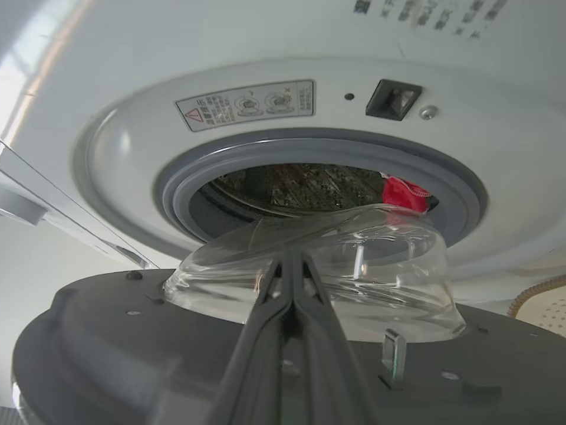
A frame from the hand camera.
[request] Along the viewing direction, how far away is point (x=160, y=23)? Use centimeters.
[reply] Approximately 13.1 cm
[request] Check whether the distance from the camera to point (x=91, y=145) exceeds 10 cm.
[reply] Yes
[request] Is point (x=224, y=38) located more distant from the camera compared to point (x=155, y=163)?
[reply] No
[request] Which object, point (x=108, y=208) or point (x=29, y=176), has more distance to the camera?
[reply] Point (x=108, y=208)
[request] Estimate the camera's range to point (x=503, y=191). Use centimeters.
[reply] Approximately 22.9 cm
